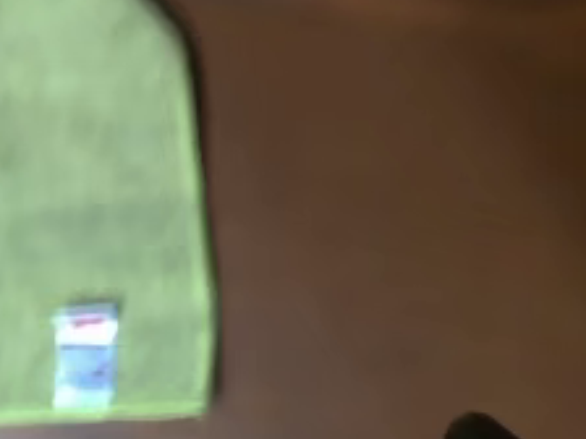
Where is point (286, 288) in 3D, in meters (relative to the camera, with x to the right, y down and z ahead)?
(-0.004, 0.025, 0.319)

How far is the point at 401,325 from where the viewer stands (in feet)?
1.042

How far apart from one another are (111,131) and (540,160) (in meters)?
0.162

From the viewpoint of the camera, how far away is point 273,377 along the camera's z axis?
315 millimetres

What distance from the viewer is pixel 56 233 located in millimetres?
320

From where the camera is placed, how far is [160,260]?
0.319 meters

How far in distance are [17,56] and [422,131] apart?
0.162 m

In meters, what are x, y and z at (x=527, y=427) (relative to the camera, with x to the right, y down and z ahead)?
(0.081, 0.072, 0.314)

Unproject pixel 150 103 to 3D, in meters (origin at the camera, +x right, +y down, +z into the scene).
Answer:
(-0.056, -0.045, 0.326)

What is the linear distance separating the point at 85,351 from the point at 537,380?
16.4 cm

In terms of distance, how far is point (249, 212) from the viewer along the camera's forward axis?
0.322 m

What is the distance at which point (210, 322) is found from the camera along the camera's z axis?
31.6 cm

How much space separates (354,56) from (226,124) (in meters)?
0.056

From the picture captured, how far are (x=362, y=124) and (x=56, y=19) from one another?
12.9 centimetres

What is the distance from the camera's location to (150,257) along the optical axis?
31.9 cm

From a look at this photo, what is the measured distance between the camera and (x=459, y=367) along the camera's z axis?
31.6cm

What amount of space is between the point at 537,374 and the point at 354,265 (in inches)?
2.92

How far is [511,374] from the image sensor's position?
316mm
